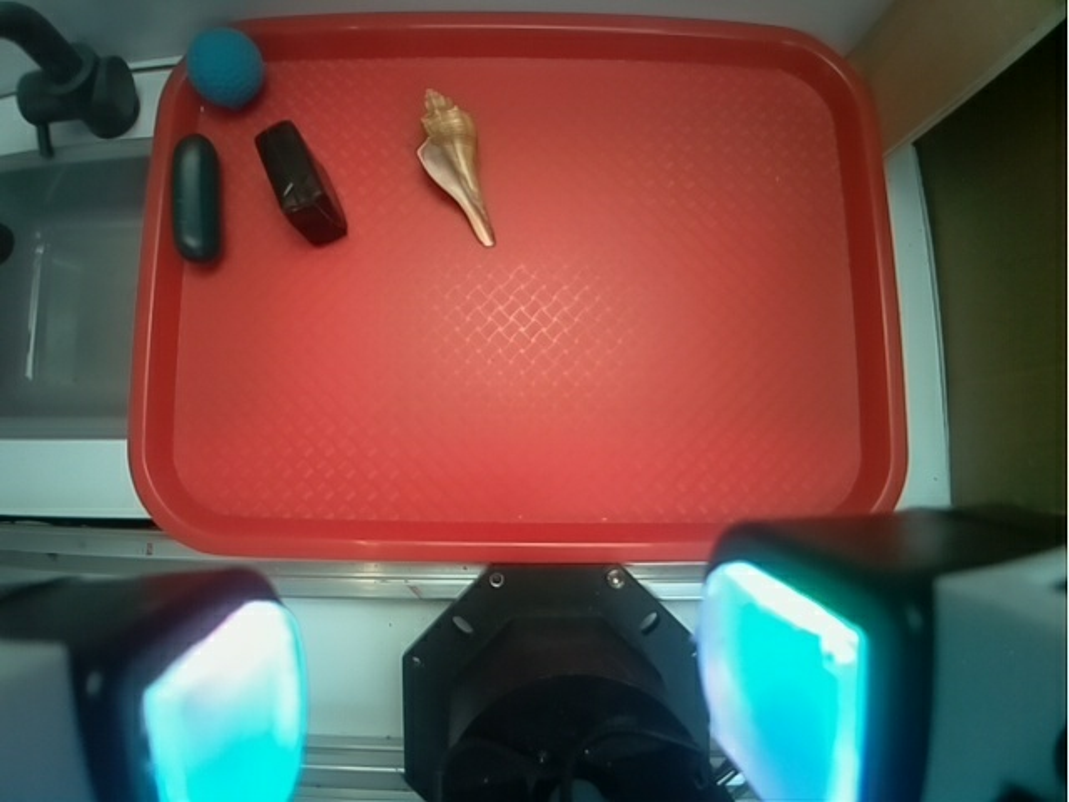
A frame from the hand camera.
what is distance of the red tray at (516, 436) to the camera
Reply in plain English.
Looks like 0.291 metres.
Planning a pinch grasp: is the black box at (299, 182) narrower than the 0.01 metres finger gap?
No
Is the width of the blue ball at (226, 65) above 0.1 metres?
No
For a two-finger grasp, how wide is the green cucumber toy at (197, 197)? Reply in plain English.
0.023 metres
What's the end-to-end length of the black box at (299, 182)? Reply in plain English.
close to 0.061 metres
